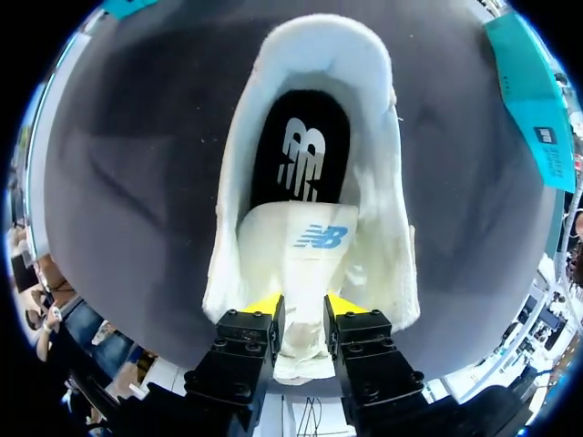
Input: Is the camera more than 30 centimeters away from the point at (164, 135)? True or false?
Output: false
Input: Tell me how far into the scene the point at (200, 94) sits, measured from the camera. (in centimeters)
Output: approx. 13.3 centimeters
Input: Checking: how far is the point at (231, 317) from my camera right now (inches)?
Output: approx. 3.2 inches
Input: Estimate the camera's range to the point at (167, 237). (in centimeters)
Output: approx. 16.7 centimeters
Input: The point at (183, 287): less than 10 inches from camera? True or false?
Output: true
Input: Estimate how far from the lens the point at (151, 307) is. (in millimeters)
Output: approx. 190 millimeters
